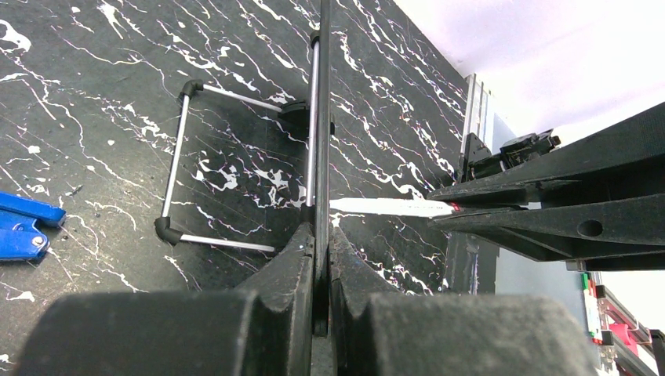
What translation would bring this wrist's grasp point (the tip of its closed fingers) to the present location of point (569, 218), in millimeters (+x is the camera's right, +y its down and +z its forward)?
(121, -5, 14)

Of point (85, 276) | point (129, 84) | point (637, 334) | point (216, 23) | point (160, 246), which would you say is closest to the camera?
point (85, 276)

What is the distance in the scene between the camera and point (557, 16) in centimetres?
61.5

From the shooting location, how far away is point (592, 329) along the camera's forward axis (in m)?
0.694

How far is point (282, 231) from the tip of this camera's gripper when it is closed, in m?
0.197

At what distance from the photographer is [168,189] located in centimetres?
28.7

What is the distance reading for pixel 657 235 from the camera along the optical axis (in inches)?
5.41

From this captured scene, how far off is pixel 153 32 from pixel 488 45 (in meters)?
0.640

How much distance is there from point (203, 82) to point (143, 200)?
0.138 meters

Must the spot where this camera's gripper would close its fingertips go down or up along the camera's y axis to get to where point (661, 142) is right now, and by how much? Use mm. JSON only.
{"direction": "up", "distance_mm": 38}

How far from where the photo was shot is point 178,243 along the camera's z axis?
0.279 m

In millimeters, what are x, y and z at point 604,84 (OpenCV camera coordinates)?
(573, -220, 689)

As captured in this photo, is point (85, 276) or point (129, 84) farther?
point (129, 84)

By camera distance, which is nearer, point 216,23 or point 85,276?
point 85,276

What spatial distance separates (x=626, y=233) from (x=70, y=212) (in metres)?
0.330

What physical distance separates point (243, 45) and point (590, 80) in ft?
2.332

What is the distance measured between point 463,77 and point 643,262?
0.677m

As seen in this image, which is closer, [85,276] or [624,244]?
[624,244]

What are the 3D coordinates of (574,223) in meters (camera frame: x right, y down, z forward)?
(0.119, 0.015, 0.161)

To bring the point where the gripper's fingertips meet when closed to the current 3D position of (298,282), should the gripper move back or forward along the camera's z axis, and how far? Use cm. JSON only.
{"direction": "back", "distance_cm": 6.7}

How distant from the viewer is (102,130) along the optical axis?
271 millimetres

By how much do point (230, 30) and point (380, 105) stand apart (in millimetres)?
237

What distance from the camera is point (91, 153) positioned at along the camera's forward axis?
0.261 metres

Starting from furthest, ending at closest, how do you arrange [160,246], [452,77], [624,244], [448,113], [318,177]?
[452,77] → [448,113] → [160,246] → [624,244] → [318,177]

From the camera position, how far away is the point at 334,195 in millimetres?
397

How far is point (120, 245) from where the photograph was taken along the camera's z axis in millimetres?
253

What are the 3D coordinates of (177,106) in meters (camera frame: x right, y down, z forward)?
(-0.140, -0.080, 0.316)
